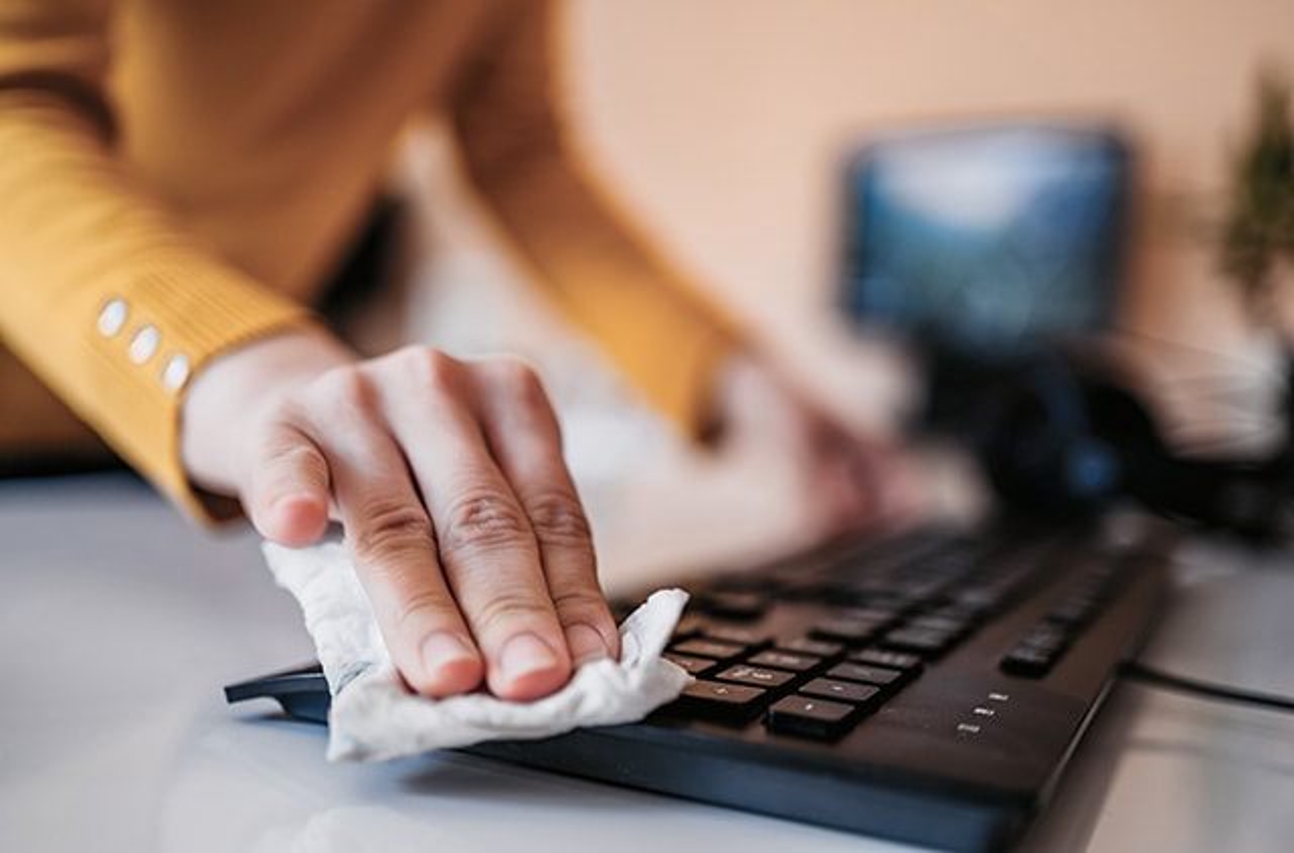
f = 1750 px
Report the depth value at the white cleaning wipe. Reply in plain English. Answer: 388 millimetres or so.
Which one is more in the foreground, the keyboard key located at (811, 718) or the computer monitor? Reply in plain English. Answer: The keyboard key, it seems.
Can you measure the white cleaning wipe located at (461, 716) to the keyboard key located at (811, 718)? Reply in plain English. Answer: Around 78 millimetres.
The surface at (1149, 193) is how far from the camera? Reply in plain English. Answer: 1946 millimetres from the camera.
Using depth, how far is the computer monitor located at (985, 237) from the surface at (765, 724)? Reply in plain English. Answer: Around 1601 millimetres.
Give the 3D distance separating the surface at (1149, 193) and the surface at (1038, 445). Reply in plain English. Answer: About 1157 millimetres apart.
I want to know how far the surface at (809, 223) is from the camera. Reply in plain English. Answer: The camera is 2260 millimetres from the surface at (809, 223).
